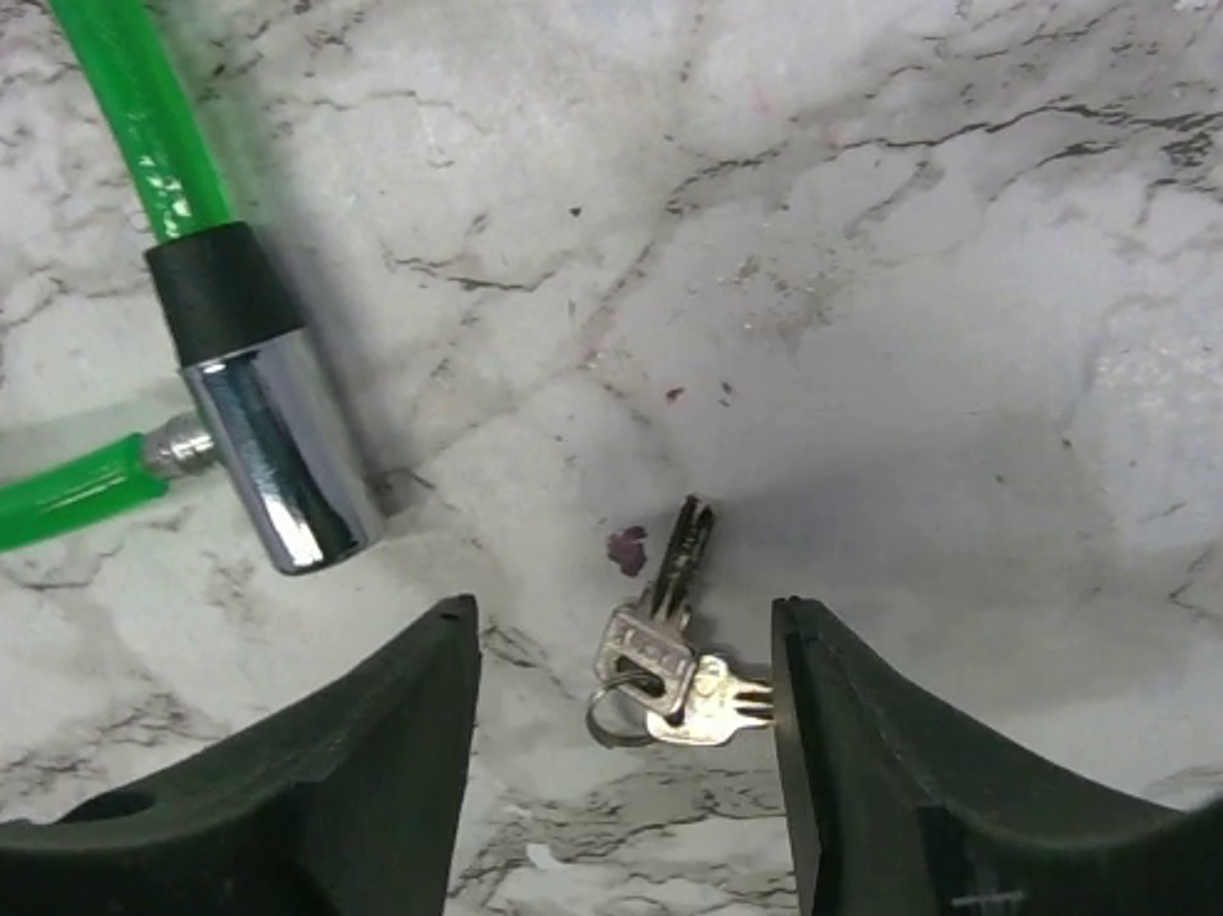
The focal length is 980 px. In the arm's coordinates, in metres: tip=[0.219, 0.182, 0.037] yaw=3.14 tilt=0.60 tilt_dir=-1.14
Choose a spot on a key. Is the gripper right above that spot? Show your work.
Key: at (643, 659)
Spot straight below the gripper: (676, 571)
Offset right in the image ≈ -0.007 m
Offset up in the image ≈ -0.018 m
Image right, in the arm's axes = (cos(yaw), sin(yaw)) = (cos(3.14), sin(3.14)) = (-1.000, 0.002)
Image up, in the arm's axes = (-sin(yaw), cos(yaw)) = (-0.002, -1.000)
Move = offset right × image right + offset up × image up = -0.007 × (-1.000, 0.002) + (-0.018) × (-0.002, -1.000) = (0.007, 0.018) m
New position = tip + move = (0.219, 0.182) + (0.007, 0.018) = (0.226, 0.200) m
Length of the move = √(0.007² + 0.018²) = 0.019 m
Lined up (within 0.02 m)? 0.019 < 0.02, so yes
